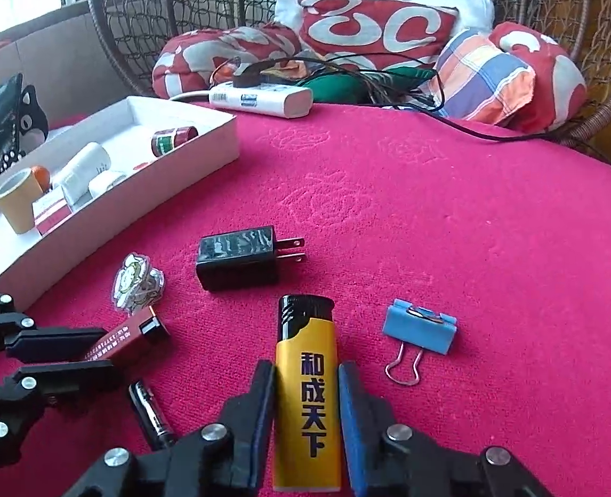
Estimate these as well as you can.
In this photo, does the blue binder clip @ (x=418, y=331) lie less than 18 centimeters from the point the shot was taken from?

Yes

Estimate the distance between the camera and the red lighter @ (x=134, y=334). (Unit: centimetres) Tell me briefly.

About 14.1 centimeters from the camera.

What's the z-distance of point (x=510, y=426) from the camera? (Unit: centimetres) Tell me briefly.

Approximately 10.7 centimeters.

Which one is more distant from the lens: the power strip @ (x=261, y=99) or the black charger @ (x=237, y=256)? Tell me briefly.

Probably the power strip.

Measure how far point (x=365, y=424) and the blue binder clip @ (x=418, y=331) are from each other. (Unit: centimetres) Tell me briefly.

Estimated: 6.9 centimeters.

